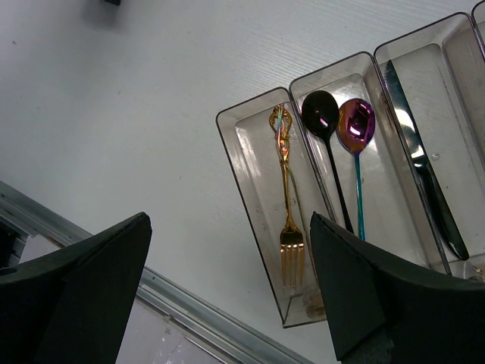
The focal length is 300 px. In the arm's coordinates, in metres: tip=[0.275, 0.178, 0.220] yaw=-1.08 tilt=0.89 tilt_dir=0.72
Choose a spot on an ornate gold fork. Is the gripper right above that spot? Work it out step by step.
Ornate gold fork: pixel (288, 220)
Going straight down, the gripper lands at: (285, 195)
Error right in the picture ≈ 0.004 m
Error up in the picture ≈ -0.029 m
Picture right, in the arm's axes = (cos(yaw), sin(yaw)) = (cos(-1.08), sin(-1.08)) = (0.471, -0.882)
Picture up, in the arm's axes = (-sin(yaw), cos(yaw)) = (0.882, 0.471)
Move = error right × picture right + error up × picture up = 0.004 × (0.471, -0.882) + (-0.029) × (0.882, 0.471) = (-0.024, -0.017) m
Goal = tip + move = (0.275, 0.178) + (-0.024, -0.017) = (0.251, 0.161) m
Length of the move = √((-0.024)² + (-0.017)²) = 0.029 m
Lined up (within 0.02 m)? 0.029 ≥ 0.02, so no
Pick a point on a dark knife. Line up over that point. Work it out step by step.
Dark knife: pixel (420, 167)
Going straight down, the gripper lands at: (285, 195)
Error right in the picture ≈ 0.141 m
Error up in the picture ≈ 0.033 m
Picture right, in the arm's axes = (cos(yaw), sin(yaw)) = (cos(-1.08), sin(-1.08)) = (0.471, -0.882)
Picture up, in the arm's axes = (-sin(yaw), cos(yaw)) = (0.882, 0.471)
Move = error right × picture right + error up × picture up = 0.141 × (0.471, -0.882) + 0.033 × (0.882, 0.471) = (0.096, -0.109) m
Goal = tip + move = (0.275, 0.178) + (0.096, -0.109) = (0.371, 0.069) m
Length of the move = √(0.096² + (-0.109)²) = 0.145 m
Lined up before moving (within 0.02 m)? 0.145 ≥ 0.02, so no
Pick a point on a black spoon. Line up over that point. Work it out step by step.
Black spoon: pixel (322, 114)
Going straight down, the gripper lands at: (285, 195)
Error right in the picture ≈ 0.040 m
Error up in the picture ≈ 0.088 m
Picture right, in the arm's axes = (cos(yaw), sin(yaw)) = (cos(-1.08), sin(-1.08)) = (0.471, -0.882)
Picture up, in the arm's axes = (-sin(yaw), cos(yaw)) = (0.882, 0.471)
Move = error right × picture right + error up × picture up = 0.040 × (0.471, -0.882) + 0.088 × (0.882, 0.471) = (0.096, 0.006) m
Goal = tip + move = (0.275, 0.178) + (0.096, 0.006) = (0.371, 0.184) m
Length of the move = √(0.096² + 0.006²) = 0.096 m
Lined up before moving (within 0.02 m)? 0.096 ≥ 0.02, so no
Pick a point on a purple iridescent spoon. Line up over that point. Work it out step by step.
Purple iridescent spoon: pixel (357, 125)
Going straight down, the gripper lands at: (285, 195)
Error right in the picture ≈ 0.075 m
Error up in the picture ≈ 0.075 m
Picture right, in the arm's axes = (cos(yaw), sin(yaw)) = (cos(-1.08), sin(-1.08)) = (0.471, -0.882)
Picture up, in the arm's axes = (-sin(yaw), cos(yaw)) = (0.882, 0.471)
Move = error right × picture right + error up × picture up = 0.075 × (0.471, -0.882) + 0.075 × (0.882, 0.471) = (0.101, -0.031) m
Goal = tip + move = (0.275, 0.178) + (0.101, -0.031) = (0.376, 0.147) m
Length of the move = √(0.101² + (-0.031)²) = 0.106 m
Lined up before moving (within 0.02 m)? 0.106 ≥ 0.02, so no
